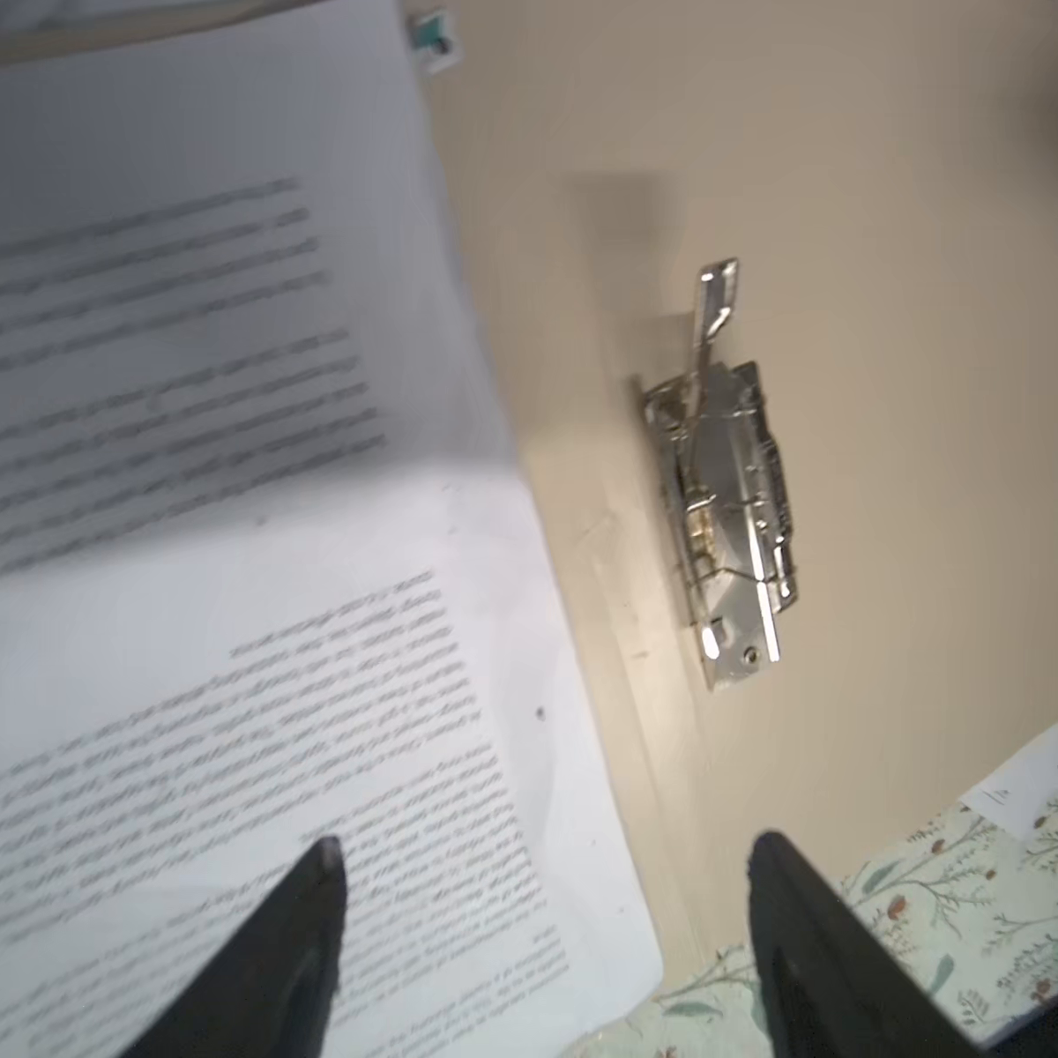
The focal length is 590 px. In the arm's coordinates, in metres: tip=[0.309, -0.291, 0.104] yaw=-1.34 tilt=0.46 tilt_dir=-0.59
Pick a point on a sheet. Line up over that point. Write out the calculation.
Sheet: at (130, 614)
Spot straight below the gripper: (440, 672)
Error right in the picture ≈ -0.074 m
Error up in the picture ≈ 0.025 m
Picture right, in the arm's axes = (cos(yaw), sin(yaw)) = (cos(-1.34), sin(-1.34)) = (0.229, -0.973)
Picture up, in the arm's axes = (-sin(yaw), cos(yaw)) = (0.973, 0.229)
Move = error right · picture right + error up · picture up = -0.074 · (0.229, -0.973) + 0.025 · (0.973, 0.229) = (0.007, 0.078) m
Target = tip + move = (0.309, -0.291) + (0.007, 0.078) = (0.316, -0.213) m
Length of the move = √(0.007² + 0.078²) = 0.078 m
Lined up to begin with (within 0.02 m)? 0.078 ≥ 0.02, so no
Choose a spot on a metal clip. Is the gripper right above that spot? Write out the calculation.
Metal clip: at (718, 457)
Spot straight below the gripper: (440, 672)
Error right in the picture ≈ 0.088 m
Error up in the picture ≈ 0.057 m
Picture right, in the arm's axes = (cos(yaw), sin(yaw)) = (cos(-1.34), sin(-1.34)) = (0.229, -0.973)
Picture up, in the arm's axes = (-sin(yaw), cos(yaw)) = (0.973, 0.229)
Move = error right · picture right + error up · picture up = 0.088 · (0.229, -0.973) + 0.057 · (0.973, 0.229) = (0.076, -0.073) m
Target = tip + move = (0.309, -0.291) + (0.076, -0.073) = (0.385, -0.364) m
Length of the move = √(0.076² + (-0.073)²) = 0.105 m
Lined up (within 0.02 m)? 0.105 ≥ 0.02, so no
